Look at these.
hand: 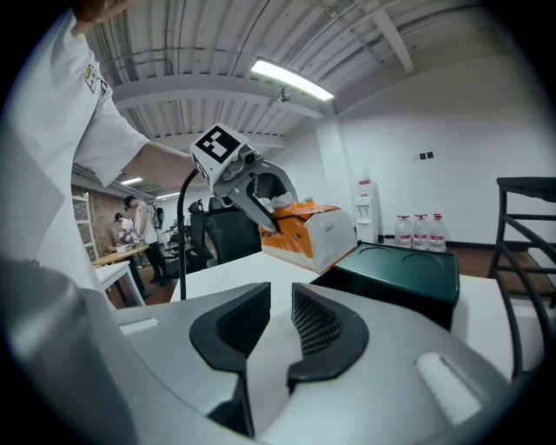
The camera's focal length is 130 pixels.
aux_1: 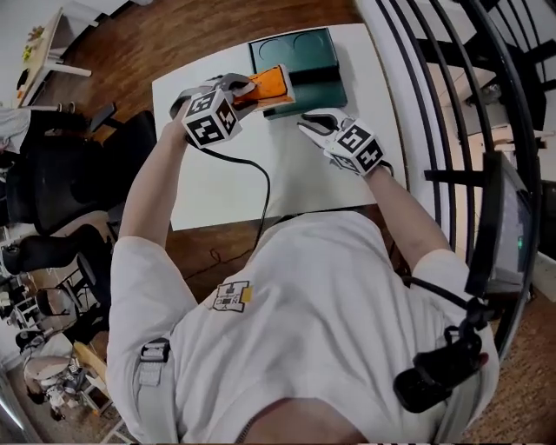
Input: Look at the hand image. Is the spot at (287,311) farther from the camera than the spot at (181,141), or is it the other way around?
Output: spot at (181,141)
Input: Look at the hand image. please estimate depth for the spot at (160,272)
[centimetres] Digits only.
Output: 181
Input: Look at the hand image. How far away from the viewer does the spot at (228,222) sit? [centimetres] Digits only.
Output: 114
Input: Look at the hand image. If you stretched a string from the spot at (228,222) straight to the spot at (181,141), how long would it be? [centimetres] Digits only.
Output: 334
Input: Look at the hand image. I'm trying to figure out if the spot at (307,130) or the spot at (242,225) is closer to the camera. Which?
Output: spot at (242,225)
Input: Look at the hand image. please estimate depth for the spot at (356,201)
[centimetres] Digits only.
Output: 199
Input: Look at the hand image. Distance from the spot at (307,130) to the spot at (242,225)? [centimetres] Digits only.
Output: 312
